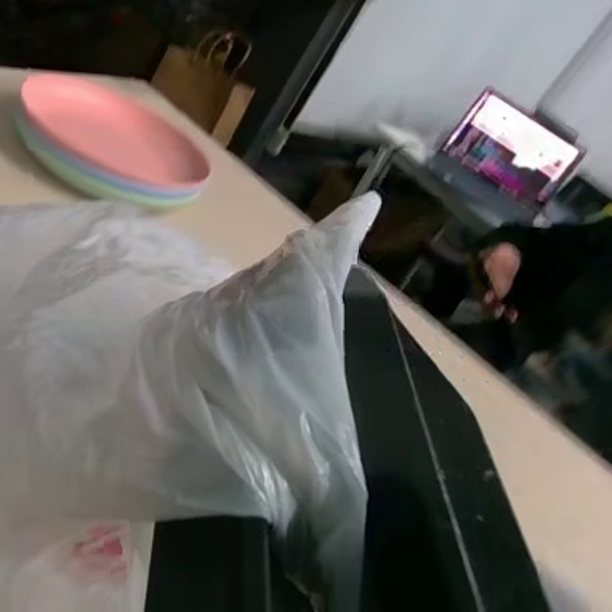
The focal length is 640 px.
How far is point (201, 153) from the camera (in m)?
0.646
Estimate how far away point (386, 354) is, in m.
0.067
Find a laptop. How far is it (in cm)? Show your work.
Location: (500, 156)
Edge pixels: (455, 126), (557, 191)
Span in pixels = sqrt((557 - 455)^2 + (191 - 126)^2) = 121 px
True span ≈ 31.6 cm
Distance from the camera = focal length * true span / span in pixels = 640 * 31.6 / 121 = 167.1 cm
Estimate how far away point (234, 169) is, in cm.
77.5
